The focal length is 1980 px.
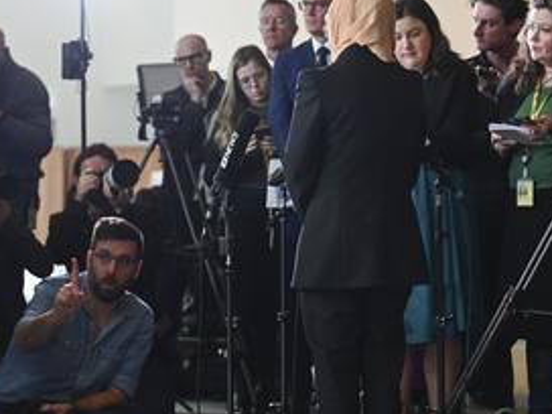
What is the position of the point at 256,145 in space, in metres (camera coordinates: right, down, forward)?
(-0.07, -0.21, 6.73)

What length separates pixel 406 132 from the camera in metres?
5.11

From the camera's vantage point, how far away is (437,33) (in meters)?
6.50

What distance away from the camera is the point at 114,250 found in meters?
6.58

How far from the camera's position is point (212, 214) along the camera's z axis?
6.03m

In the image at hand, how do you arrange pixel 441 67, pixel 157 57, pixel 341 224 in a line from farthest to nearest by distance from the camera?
pixel 157 57 → pixel 441 67 → pixel 341 224

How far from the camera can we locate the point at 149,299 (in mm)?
8222

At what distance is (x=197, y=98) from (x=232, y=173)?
12.1ft

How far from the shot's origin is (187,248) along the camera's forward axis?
738 cm

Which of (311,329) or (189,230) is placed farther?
(189,230)

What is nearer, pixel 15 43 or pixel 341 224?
pixel 341 224

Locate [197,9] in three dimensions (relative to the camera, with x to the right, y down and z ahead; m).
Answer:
(-0.66, -1.68, 16.82)

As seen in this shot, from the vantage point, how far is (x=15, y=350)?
261 inches

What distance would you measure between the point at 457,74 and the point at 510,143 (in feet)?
0.93

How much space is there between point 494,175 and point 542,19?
0.95m

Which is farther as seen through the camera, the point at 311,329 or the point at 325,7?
the point at 325,7

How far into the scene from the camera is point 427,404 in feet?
21.8

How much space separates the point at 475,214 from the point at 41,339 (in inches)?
63.7

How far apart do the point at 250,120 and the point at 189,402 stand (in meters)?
3.48

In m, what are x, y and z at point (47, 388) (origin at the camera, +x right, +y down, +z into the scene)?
(-0.76, 0.60, 6.60)

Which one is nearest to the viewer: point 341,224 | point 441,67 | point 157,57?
point 341,224

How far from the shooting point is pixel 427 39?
20.8ft

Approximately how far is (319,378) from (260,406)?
2.79m
